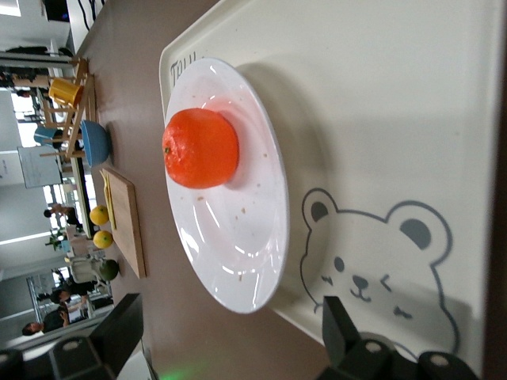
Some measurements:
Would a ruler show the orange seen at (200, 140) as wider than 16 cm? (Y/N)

N

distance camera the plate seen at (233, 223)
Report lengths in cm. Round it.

32

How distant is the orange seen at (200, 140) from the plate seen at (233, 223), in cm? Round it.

10

